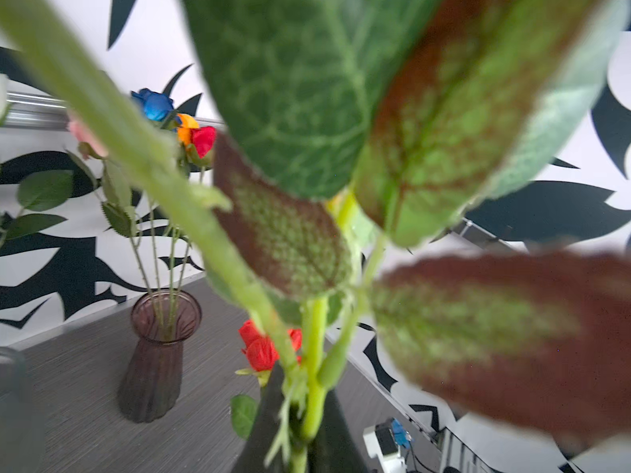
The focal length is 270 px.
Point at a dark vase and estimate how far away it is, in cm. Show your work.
Location: (150, 387)
Edges: (134, 422), (170, 300)
Size in pixels = √((170 − 134)² + (422 − 300)²) = 127 px
Real size ≈ 21.6 cm
Distance = focal length × real size / size in pixels = 270 × 21.6 / 127 = 45.9 cm
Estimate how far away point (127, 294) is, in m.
0.65
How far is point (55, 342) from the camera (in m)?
0.51
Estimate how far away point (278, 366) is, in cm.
8.5
